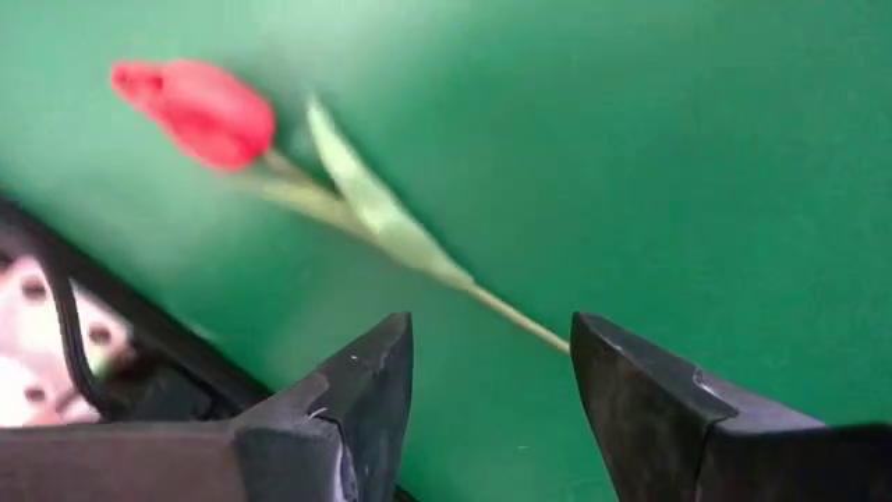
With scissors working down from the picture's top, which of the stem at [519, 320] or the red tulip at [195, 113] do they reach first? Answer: the red tulip
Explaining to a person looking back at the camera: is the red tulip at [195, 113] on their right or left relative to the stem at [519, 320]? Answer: right
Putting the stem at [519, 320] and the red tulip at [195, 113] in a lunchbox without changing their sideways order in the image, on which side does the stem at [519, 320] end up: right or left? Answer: right
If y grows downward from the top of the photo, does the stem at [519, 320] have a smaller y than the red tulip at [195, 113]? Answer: no
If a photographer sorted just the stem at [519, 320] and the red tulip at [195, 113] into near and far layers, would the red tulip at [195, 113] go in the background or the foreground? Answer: the foreground
